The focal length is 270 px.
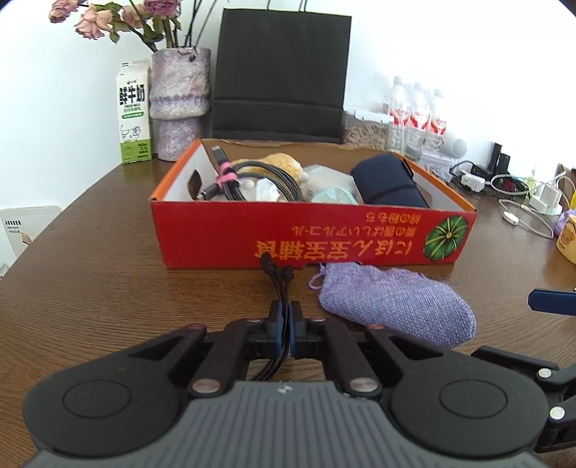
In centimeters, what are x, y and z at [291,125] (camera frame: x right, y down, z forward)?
(1.1, -22.6, 49.2)

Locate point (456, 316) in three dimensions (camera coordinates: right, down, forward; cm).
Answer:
(9.9, 4.4, 12.9)

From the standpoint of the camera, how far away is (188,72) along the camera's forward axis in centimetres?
41.2

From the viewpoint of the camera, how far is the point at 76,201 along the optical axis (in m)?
0.347

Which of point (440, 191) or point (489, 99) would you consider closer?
point (440, 191)

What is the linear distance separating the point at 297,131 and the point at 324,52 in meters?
0.171

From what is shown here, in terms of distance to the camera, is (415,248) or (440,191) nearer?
(415,248)

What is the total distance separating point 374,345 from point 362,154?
395mm

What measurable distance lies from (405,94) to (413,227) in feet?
1.540

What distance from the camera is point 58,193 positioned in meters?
0.615

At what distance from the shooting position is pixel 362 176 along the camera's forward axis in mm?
319

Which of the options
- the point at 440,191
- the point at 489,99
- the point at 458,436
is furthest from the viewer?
the point at 489,99

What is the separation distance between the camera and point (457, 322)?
0.127 meters

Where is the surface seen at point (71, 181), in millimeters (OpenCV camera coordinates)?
(-645, -179, 603)

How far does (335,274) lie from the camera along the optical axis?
0.773ft

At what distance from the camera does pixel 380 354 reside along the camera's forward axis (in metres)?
0.078

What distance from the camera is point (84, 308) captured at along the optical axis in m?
0.179

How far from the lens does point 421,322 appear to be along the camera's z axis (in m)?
0.144

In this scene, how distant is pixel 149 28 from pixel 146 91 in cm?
14.0

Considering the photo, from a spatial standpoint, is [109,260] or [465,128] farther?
[465,128]

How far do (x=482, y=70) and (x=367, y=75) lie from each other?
1.268ft

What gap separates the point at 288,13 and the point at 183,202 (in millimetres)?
447

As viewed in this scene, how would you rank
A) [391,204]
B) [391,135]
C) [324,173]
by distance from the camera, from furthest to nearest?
[391,135]
[324,173]
[391,204]
